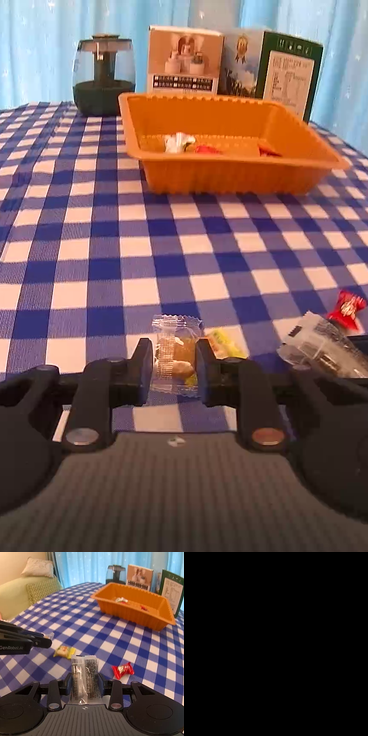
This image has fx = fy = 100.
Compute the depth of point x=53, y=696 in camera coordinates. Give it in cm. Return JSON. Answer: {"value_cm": 6.3}
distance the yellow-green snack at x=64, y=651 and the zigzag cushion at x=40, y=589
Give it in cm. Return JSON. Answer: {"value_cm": 118.0}
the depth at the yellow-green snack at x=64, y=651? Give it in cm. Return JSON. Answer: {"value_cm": 21.5}
